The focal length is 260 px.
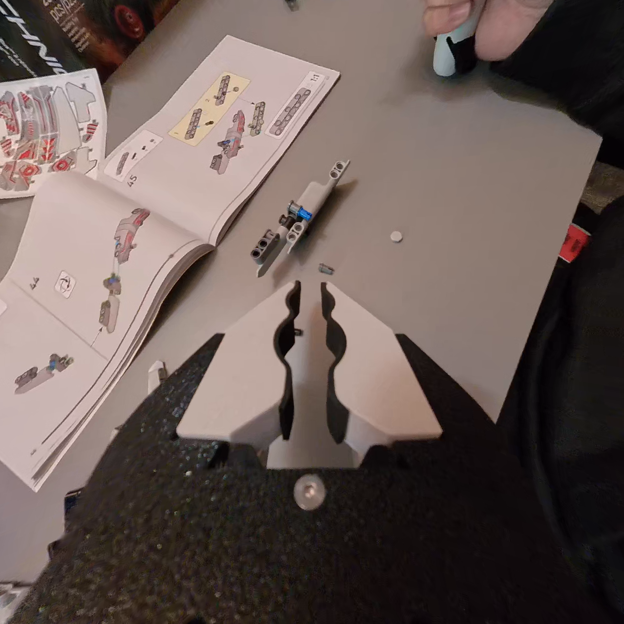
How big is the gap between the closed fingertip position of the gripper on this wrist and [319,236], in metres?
0.06

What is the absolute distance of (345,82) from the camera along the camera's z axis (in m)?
0.23

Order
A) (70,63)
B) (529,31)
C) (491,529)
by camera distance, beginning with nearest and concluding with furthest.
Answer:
(491,529) → (529,31) → (70,63)

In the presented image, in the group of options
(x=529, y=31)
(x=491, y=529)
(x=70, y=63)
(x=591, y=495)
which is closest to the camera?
(x=491, y=529)

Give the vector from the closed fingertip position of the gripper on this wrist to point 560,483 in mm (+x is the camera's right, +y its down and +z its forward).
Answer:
(151, 118, 6)

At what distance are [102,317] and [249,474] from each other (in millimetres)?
188

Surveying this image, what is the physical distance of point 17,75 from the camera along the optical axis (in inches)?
9.17

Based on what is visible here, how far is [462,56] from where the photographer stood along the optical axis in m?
0.21

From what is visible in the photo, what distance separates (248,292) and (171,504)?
151 millimetres

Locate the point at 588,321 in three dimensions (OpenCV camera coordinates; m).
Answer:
(0.186, 0.007, 0.176)

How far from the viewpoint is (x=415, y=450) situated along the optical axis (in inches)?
2.40

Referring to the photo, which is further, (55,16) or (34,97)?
(34,97)

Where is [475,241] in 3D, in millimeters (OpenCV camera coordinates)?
(117, -50, 188)

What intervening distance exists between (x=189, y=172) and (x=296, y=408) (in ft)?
0.67

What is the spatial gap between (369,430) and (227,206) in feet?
0.63

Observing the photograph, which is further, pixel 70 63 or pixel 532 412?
pixel 70 63

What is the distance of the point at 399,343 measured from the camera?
0.09 meters

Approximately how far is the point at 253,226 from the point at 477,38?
8.86 inches

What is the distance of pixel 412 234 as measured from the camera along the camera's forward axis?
192 millimetres

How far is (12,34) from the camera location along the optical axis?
21.0cm

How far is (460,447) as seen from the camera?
6.2cm

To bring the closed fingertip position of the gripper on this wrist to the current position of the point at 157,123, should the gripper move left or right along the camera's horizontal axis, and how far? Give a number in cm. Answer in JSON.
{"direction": "left", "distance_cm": 13.8}

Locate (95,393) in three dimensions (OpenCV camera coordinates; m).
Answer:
(-0.145, 0.055, 0.175)

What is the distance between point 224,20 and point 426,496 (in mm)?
410

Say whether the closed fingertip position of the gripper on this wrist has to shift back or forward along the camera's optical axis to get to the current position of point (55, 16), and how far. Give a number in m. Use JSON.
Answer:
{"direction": "forward", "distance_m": 0.056}

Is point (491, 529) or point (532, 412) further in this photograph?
point (532, 412)

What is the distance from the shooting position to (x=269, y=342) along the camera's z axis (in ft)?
0.30
